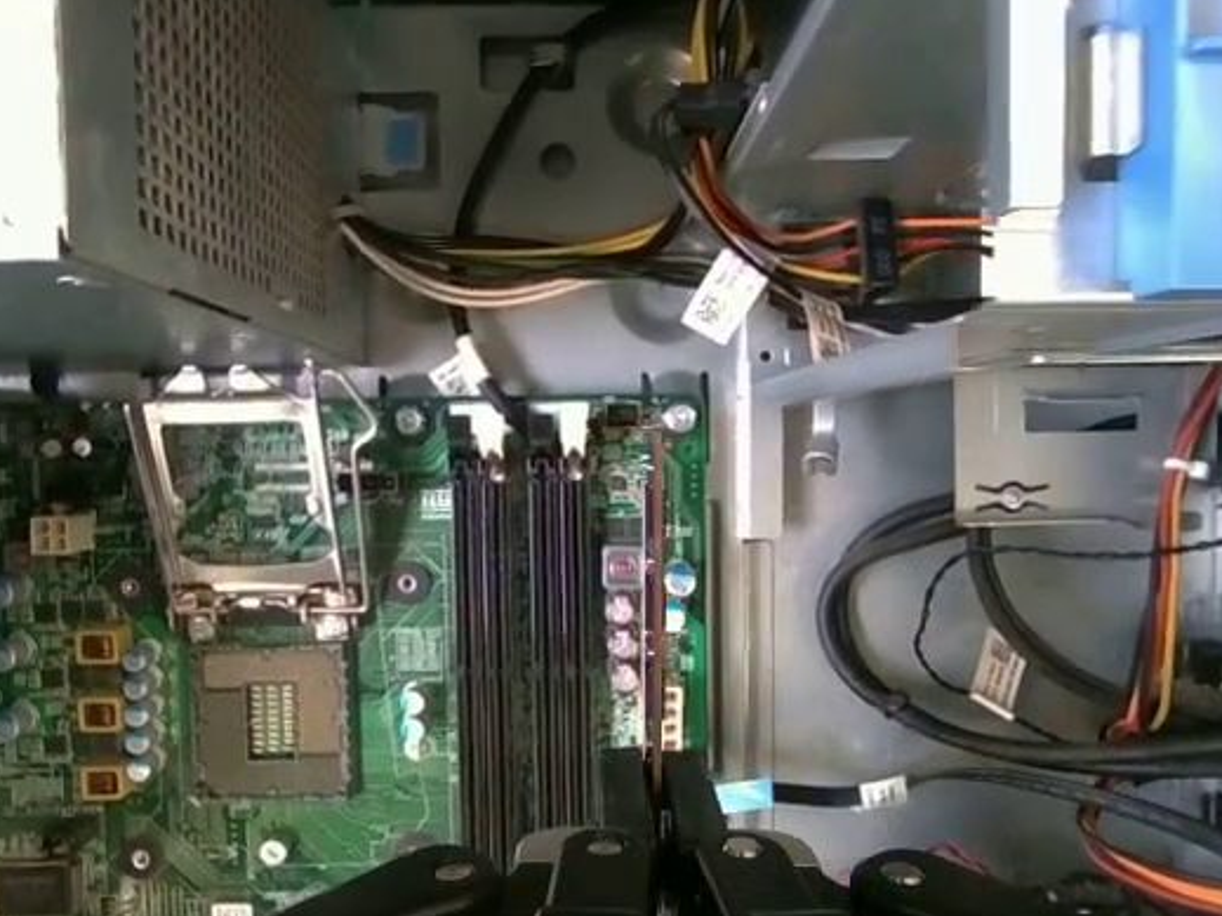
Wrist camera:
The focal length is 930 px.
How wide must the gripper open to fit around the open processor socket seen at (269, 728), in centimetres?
3.9 cm
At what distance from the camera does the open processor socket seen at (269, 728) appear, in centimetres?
25.1 cm
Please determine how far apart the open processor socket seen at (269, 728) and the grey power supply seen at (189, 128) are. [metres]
0.165 m
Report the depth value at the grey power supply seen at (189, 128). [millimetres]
140 mm
